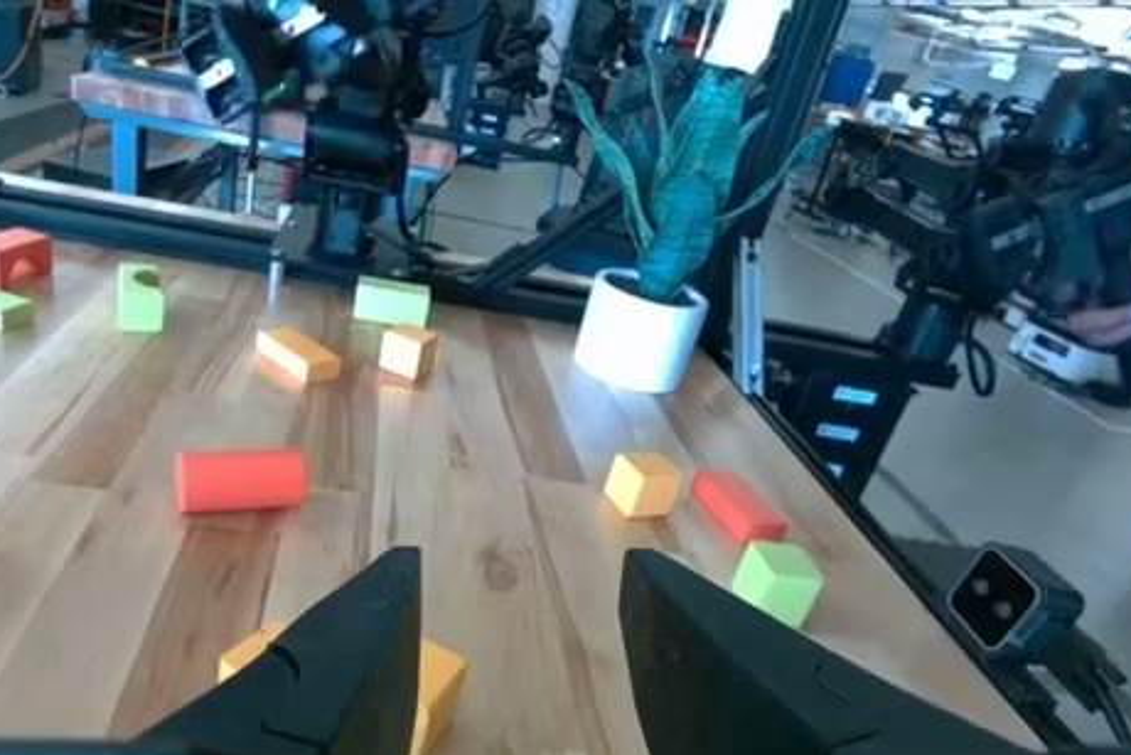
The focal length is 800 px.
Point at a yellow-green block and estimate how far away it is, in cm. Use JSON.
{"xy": [778, 581], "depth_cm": 39.7}
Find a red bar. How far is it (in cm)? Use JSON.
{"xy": [229, 480], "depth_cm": 39.0}
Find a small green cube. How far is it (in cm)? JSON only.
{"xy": [143, 303], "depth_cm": 56.5}
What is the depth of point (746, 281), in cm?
73.5
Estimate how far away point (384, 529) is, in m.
0.41
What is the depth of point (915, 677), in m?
0.39
